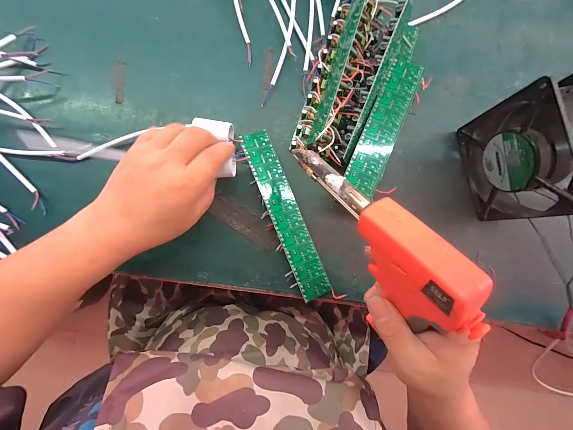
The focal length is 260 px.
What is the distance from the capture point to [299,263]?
29.0 cm

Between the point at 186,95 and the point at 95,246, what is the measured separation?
0.212 meters

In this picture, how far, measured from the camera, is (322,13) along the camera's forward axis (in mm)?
325

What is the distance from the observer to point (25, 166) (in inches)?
12.00

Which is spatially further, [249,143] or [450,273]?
[249,143]

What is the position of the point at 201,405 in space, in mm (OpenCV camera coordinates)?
(-69, 155, 208)

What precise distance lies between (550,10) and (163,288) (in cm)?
69.8

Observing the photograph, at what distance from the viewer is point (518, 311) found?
1.030 feet

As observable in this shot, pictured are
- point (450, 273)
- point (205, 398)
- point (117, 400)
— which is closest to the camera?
point (450, 273)

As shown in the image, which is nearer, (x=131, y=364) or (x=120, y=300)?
(x=131, y=364)

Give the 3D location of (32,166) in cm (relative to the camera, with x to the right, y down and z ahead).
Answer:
(-30.5, -5.9, 30.7)

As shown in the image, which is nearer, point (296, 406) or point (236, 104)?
point (296, 406)

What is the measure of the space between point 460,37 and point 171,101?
15.43 inches

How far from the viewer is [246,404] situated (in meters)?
0.220

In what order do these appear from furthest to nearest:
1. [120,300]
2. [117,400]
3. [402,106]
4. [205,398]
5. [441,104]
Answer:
[120,300] → [441,104] → [402,106] → [205,398] → [117,400]

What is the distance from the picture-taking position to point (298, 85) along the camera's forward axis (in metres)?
0.332

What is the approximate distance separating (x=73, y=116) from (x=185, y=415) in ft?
1.147

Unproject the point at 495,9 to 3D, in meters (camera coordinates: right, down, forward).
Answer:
(0.281, -0.276, 0.344)

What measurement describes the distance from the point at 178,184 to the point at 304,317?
11.05 inches

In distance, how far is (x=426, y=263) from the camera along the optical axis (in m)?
0.149

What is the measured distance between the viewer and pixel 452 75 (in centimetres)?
34.0

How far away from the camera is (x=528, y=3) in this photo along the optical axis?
0.347 m

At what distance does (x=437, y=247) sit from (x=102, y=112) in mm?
384
